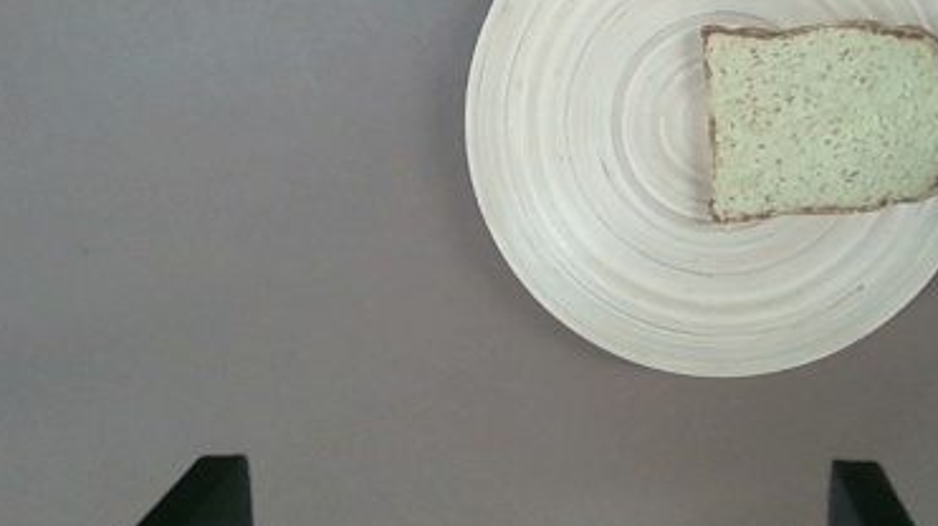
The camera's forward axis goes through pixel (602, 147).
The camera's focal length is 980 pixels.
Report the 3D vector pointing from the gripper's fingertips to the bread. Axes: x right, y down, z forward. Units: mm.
(144, -80, 402)

